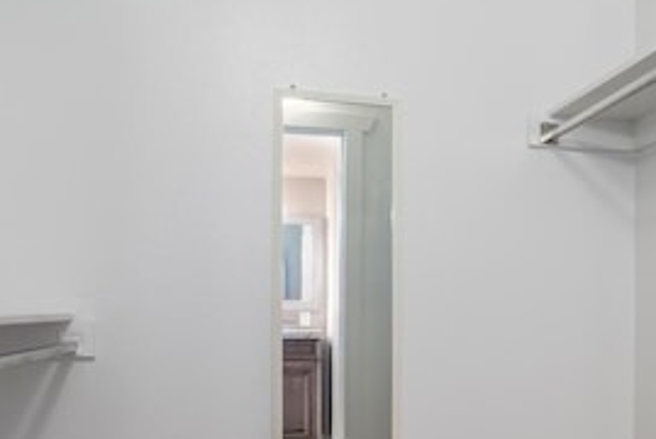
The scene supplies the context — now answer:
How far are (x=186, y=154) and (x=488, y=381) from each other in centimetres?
110

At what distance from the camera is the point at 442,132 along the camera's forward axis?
6.91 feet

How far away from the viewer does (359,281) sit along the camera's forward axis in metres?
2.07

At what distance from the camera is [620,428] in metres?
2.03

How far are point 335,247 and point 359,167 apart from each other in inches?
10.0

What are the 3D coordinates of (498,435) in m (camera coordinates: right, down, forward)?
(0.53, 0.68, 2.00)

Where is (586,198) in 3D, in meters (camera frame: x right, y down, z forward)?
(0.85, -0.07, 2.12)

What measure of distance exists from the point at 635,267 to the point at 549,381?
487 mm

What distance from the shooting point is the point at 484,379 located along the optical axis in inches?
79.8

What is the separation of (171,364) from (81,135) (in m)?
0.65

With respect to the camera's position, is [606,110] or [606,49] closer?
[606,110]

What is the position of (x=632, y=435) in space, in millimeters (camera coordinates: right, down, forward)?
(1003, 713, 2026)

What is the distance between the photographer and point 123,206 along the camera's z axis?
2.00 meters

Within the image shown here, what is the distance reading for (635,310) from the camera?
2.08 metres

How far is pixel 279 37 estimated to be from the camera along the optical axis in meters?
2.10

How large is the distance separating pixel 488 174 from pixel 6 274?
4.39 feet

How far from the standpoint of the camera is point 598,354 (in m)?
2.06

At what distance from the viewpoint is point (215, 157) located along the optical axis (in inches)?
80.2

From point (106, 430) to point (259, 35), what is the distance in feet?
3.82
